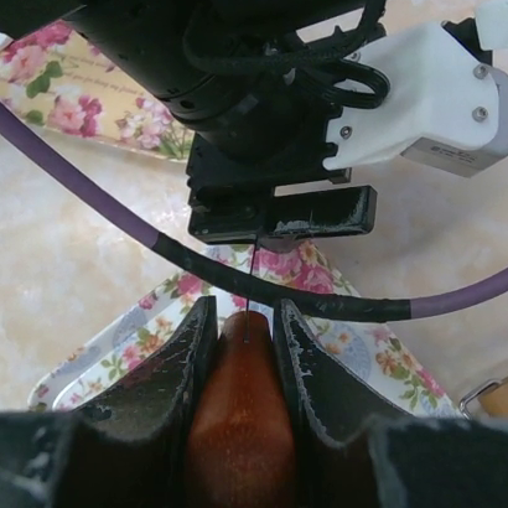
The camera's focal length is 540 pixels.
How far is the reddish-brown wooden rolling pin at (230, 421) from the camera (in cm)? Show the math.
Physical size ~ 1.3 cm
Edges: (193, 423), (290, 420)
Apparent size = sqrt((290 - 193)**2 + (423 - 420)**2) = 97 px
Depth = focal length * physical size / apparent size = 540 * 1.3 / 97 = 7.2 cm
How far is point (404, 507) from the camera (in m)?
0.03
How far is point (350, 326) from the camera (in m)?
0.34
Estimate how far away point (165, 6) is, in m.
0.18
